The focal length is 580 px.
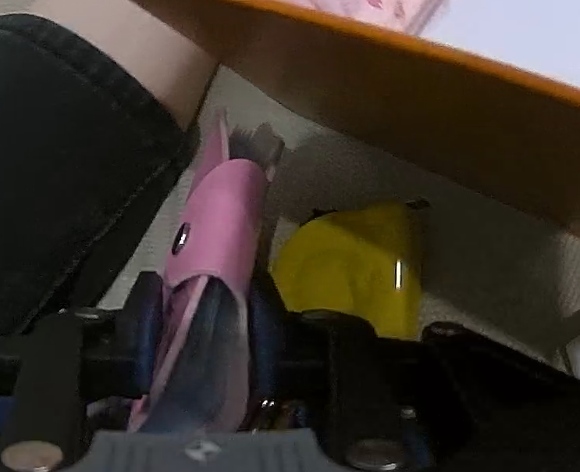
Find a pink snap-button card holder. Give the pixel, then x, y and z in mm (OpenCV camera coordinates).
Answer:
[221, 224], at (-16, -3, 137)

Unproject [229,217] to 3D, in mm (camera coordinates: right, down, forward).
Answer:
(-14, -4, 138)

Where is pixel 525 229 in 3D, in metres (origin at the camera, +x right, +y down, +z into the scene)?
(0.083, 0.000, 0.194)

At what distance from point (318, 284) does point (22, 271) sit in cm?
12.4

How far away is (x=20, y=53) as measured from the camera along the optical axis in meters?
0.227

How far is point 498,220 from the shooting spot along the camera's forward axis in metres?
0.199

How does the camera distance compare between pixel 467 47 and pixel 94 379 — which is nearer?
pixel 94 379

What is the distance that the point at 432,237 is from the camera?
210 millimetres

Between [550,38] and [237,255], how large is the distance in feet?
0.487

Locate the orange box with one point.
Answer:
(490, 107)

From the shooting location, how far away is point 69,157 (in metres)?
0.231

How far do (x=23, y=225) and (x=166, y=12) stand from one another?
0.119 m

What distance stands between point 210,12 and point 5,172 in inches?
5.36

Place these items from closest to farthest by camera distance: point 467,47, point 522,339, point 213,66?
point 522,339, point 467,47, point 213,66

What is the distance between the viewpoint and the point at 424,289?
0.684ft

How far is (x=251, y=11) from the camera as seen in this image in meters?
0.115

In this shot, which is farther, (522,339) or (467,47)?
(467,47)

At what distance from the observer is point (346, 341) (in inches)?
3.60

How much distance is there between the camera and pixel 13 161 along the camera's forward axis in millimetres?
221
